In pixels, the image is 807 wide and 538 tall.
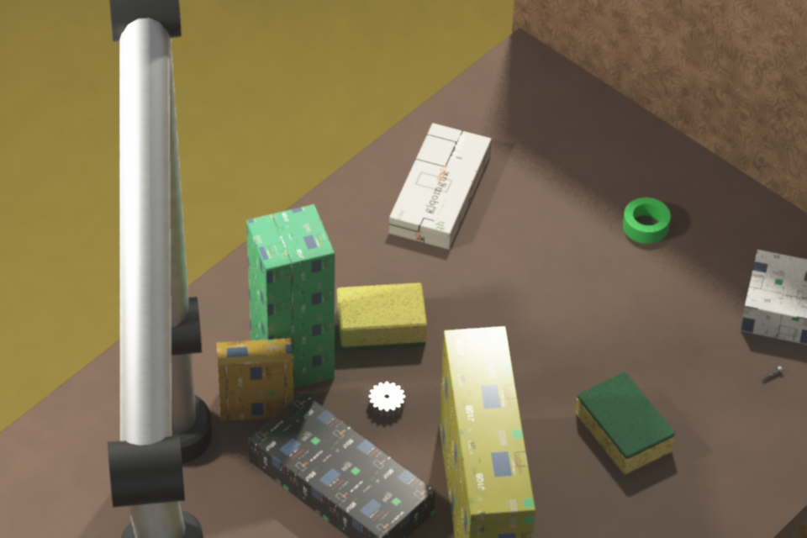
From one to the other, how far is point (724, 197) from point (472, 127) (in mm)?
297

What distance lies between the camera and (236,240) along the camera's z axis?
3.874 m

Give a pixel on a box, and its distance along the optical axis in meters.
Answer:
(340, 473), 2.733 meters

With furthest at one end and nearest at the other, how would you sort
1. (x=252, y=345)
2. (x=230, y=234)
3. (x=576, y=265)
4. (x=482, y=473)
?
(x=230, y=234) → (x=576, y=265) → (x=252, y=345) → (x=482, y=473)

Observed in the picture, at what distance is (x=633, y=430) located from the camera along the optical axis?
9.135 ft

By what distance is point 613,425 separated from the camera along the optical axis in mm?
2788

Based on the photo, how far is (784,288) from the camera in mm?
2898

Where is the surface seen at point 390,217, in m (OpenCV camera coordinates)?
(-0.014, -0.056, 2.971)

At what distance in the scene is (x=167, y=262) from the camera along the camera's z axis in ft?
7.689

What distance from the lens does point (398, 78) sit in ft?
13.408

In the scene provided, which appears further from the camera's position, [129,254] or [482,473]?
[482,473]

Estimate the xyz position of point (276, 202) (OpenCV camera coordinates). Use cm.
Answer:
(-18.3, -9.6, 392.2)

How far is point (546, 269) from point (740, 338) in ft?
0.731

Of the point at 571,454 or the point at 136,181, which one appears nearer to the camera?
the point at 136,181

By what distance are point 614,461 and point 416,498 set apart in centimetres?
22.1

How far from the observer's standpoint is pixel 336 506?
2.709 m

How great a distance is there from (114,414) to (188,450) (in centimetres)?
10.4

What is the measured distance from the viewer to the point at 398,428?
2821 millimetres
